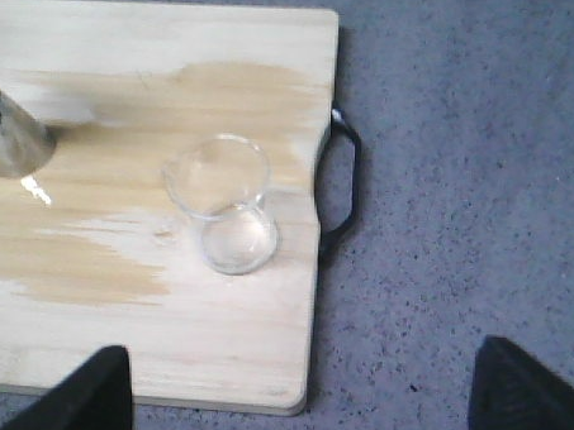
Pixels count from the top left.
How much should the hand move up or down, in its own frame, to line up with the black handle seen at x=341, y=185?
Move 4.3 cm down.

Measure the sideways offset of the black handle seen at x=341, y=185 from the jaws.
It comes to 2.3 cm to the right.

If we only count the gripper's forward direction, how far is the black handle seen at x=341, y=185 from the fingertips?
25.8 cm from the fingertips.

